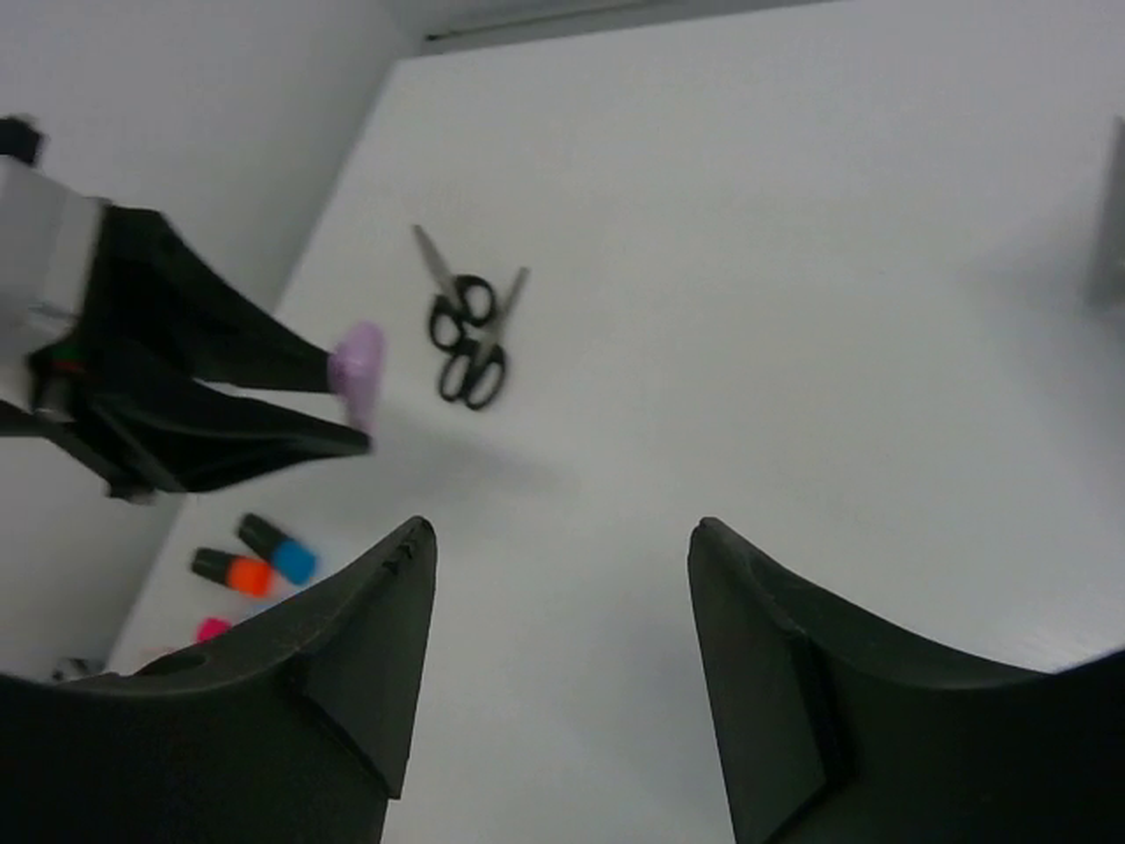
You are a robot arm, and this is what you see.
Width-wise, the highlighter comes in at 0.019m.
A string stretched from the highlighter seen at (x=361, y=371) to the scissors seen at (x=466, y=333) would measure 0.285m.
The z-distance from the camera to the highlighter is 0.251m.
